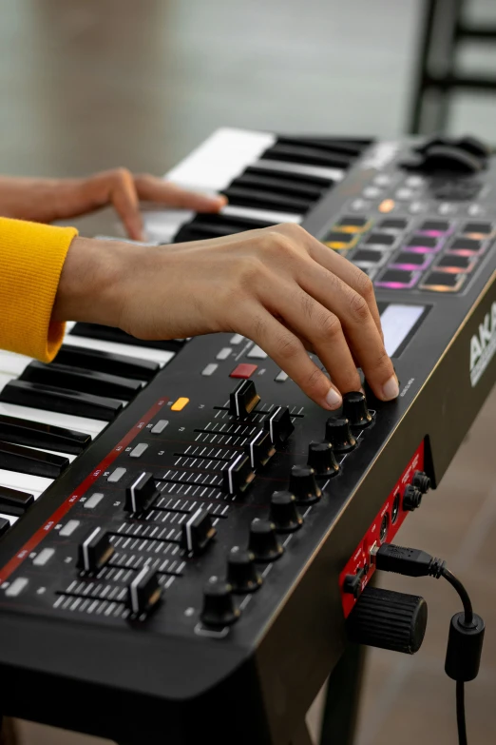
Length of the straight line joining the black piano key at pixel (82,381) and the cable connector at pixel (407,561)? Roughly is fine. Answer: Just about 27 centimetres.
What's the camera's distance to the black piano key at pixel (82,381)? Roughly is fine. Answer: 106 centimetres or so.
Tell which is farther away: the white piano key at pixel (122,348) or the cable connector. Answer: the white piano key
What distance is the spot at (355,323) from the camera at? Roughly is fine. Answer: That's 96 centimetres.
